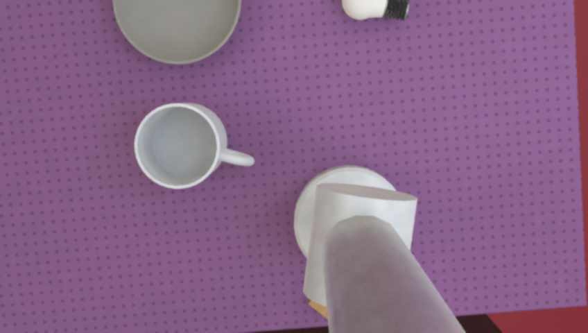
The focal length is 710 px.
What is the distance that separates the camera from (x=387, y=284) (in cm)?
39.9

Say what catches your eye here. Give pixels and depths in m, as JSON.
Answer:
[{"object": "mug", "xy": [183, 145], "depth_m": 0.827}]

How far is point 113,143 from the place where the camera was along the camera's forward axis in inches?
32.72

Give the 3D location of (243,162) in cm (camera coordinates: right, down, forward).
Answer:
(-5.4, -0.4, 76.6)

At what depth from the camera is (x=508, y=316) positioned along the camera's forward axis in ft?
5.74

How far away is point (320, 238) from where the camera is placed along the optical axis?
660 mm

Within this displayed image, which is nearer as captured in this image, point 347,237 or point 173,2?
point 347,237

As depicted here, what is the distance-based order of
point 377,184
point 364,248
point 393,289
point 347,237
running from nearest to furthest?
point 393,289 < point 364,248 < point 347,237 < point 377,184

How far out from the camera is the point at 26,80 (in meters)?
0.82

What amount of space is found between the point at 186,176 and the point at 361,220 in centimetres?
28.8

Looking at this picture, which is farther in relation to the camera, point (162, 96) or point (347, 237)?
point (162, 96)

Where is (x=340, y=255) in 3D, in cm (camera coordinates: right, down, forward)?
(3.4, 6.6, 52.5)

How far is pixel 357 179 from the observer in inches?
31.48

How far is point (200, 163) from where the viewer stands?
0.83 meters

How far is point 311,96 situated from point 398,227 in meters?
0.24

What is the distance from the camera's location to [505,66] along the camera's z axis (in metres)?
0.82

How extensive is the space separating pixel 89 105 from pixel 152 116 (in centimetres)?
11.0

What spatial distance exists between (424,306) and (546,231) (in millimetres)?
537
